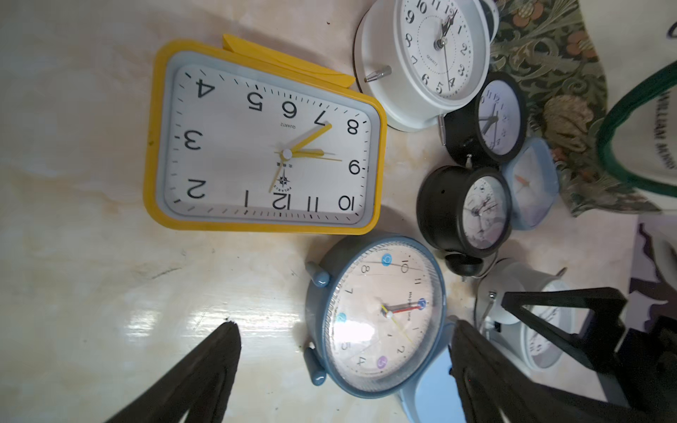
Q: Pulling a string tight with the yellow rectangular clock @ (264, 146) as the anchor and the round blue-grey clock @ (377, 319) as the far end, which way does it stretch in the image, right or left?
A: Right
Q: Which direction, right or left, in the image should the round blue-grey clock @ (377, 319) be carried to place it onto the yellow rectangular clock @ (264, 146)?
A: Left
